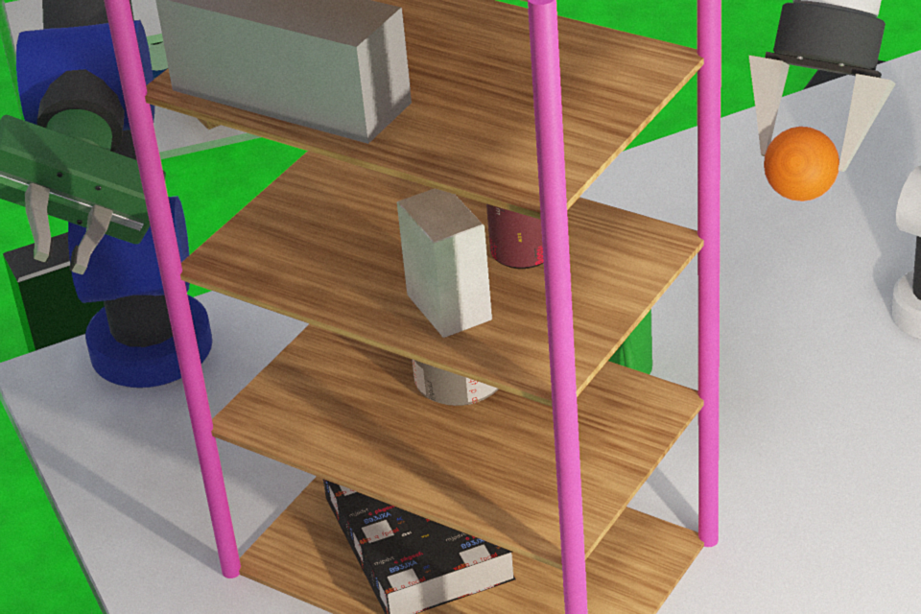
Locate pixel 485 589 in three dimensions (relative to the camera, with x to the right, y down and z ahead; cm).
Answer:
(2.3, 25.0, 181.7)

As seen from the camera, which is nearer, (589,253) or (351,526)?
(589,253)

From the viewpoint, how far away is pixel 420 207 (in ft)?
5.059

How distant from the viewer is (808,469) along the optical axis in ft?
6.287

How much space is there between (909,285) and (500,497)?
608 millimetres

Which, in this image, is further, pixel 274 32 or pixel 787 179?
pixel 787 179

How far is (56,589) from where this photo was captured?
115.54 inches

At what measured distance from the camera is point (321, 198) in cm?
172.1

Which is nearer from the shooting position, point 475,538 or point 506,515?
point 506,515

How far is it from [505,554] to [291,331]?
444 mm

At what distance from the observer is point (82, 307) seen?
317.4 cm

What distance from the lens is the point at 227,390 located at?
6.789 ft

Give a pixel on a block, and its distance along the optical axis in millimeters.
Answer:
(293, 59), 1464 millimeters

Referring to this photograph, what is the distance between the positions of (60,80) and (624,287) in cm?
54.0

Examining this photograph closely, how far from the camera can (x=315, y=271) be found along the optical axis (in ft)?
5.385

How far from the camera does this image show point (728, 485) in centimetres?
190.7

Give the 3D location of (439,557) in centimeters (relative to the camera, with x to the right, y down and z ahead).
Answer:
(-1.8, 22.1, 180.2)

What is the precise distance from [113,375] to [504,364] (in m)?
0.668
